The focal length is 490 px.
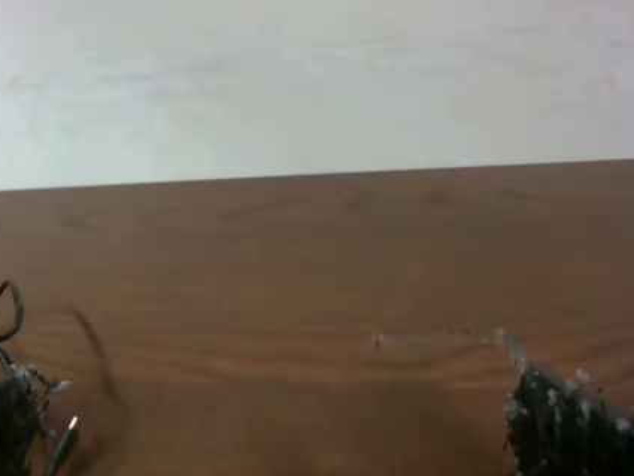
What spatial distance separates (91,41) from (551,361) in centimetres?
57.1

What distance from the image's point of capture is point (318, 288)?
0.416 m

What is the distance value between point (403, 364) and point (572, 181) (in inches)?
13.68

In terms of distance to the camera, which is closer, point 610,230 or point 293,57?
point 610,230

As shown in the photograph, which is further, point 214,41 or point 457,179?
point 457,179

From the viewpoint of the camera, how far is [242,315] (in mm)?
388

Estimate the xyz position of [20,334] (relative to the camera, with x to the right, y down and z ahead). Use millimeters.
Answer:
(-248, 81, 376)

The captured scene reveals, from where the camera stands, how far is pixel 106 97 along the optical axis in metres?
0.584

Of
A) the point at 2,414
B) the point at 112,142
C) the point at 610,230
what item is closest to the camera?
the point at 2,414

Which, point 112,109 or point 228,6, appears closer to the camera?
point 228,6

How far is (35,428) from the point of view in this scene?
0.091m

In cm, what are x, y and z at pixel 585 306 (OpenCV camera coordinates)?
(19.7, 5.1, 38.2)

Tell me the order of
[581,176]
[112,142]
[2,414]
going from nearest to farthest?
[2,414]
[581,176]
[112,142]

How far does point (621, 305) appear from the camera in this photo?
15.05 inches

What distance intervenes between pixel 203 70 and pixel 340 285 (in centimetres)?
32.2

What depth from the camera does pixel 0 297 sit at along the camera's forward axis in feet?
1.384

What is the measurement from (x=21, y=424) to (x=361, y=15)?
1.764ft

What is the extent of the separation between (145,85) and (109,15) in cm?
8.6

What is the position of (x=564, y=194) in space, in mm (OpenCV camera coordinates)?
(256, -45, 537)

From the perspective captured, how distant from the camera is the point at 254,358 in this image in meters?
0.346

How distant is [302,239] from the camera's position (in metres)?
0.488

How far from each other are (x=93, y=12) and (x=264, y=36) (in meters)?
0.203

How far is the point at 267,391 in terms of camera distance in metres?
0.319
